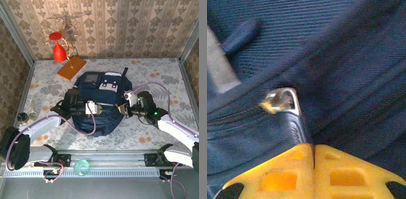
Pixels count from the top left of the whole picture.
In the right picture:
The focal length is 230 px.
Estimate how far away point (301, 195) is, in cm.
5.8
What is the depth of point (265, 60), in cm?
10.0
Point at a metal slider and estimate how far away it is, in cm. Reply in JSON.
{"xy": [279, 100], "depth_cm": 9.3}
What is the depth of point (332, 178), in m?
0.070
